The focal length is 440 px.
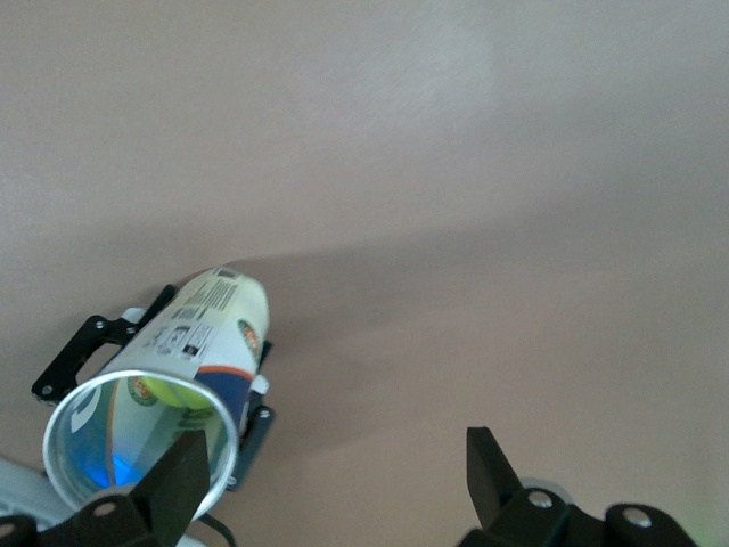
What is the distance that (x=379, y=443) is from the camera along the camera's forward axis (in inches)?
17.31

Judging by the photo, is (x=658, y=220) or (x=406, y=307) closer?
(x=406, y=307)

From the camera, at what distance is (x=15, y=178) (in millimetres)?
320

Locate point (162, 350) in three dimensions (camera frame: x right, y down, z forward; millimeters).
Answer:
(-95, 35, 203)

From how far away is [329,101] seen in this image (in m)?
0.35

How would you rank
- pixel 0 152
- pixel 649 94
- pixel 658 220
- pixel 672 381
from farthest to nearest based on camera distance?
pixel 672 381 > pixel 658 220 > pixel 649 94 > pixel 0 152

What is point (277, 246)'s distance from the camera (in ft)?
1.22

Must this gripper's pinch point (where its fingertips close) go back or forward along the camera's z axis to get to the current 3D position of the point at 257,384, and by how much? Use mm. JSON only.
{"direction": "forward", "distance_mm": 126}

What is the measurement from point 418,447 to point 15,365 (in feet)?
1.20

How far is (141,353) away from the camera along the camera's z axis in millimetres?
201

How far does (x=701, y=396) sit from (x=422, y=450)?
1.126 ft

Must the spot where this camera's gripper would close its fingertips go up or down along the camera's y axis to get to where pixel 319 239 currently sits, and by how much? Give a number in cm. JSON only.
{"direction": "up", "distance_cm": 9.0}

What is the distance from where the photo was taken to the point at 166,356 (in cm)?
19.8

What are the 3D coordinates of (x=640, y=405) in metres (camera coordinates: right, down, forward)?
(0.311, 0.148, 0.497)

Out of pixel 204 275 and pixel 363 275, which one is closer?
pixel 204 275

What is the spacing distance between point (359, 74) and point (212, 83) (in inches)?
4.46

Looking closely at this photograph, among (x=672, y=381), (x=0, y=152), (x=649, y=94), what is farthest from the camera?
(x=672, y=381)

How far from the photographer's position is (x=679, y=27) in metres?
0.39

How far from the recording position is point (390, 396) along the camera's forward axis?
16.86 inches

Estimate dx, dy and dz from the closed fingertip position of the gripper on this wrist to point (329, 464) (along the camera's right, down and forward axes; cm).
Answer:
(-2.6, 12.7, 27.0)

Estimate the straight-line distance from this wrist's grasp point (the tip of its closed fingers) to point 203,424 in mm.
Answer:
94

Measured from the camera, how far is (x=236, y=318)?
0.870ft

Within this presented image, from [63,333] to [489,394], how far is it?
15.38 inches

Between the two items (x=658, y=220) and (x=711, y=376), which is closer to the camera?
(x=658, y=220)

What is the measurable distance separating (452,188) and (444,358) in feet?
0.53

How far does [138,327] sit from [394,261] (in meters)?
0.21

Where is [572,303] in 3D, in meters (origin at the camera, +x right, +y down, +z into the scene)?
(0.207, 0.029, 0.444)
